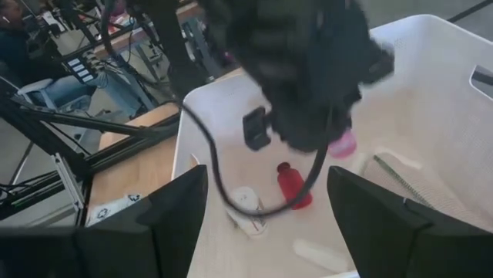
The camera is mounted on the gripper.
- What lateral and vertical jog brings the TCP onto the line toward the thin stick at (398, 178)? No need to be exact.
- Right 23 cm, down 14 cm
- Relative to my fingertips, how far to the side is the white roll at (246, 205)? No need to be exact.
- Left 1 cm
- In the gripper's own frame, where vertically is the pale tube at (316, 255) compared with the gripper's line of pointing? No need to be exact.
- Down 24 cm
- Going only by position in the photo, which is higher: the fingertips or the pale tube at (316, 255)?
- The fingertips
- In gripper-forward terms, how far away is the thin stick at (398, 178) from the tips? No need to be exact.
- 24 cm
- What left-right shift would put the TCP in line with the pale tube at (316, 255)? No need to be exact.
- Right 9 cm
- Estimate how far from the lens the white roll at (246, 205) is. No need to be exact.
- 37 cm
